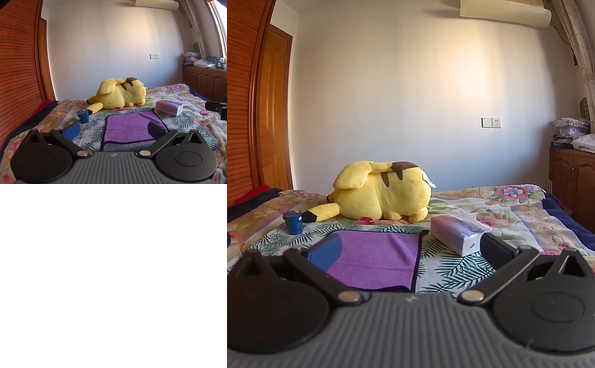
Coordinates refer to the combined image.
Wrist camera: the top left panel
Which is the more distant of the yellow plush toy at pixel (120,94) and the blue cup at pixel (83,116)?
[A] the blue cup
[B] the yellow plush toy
B
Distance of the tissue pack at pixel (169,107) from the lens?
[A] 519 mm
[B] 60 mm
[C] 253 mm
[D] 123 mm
A
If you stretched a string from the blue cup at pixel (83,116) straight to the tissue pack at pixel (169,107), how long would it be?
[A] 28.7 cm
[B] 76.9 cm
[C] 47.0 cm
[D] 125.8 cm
C
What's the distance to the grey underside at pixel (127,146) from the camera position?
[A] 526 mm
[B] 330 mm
B
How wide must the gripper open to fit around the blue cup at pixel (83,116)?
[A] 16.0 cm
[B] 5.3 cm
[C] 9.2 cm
B
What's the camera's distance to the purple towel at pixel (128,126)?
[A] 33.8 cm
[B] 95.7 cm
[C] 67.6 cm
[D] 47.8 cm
D
